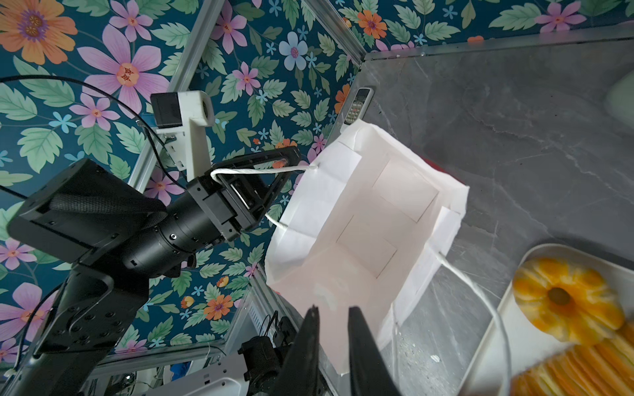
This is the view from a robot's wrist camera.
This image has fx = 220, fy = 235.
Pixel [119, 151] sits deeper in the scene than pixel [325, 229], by 17.9 centimeters.
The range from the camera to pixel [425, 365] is 36.4 centimeters.
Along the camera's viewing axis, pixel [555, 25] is 37.0 centimeters out.
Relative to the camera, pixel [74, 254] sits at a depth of 19.1 centimeters.
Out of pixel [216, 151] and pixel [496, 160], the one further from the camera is pixel [216, 151].
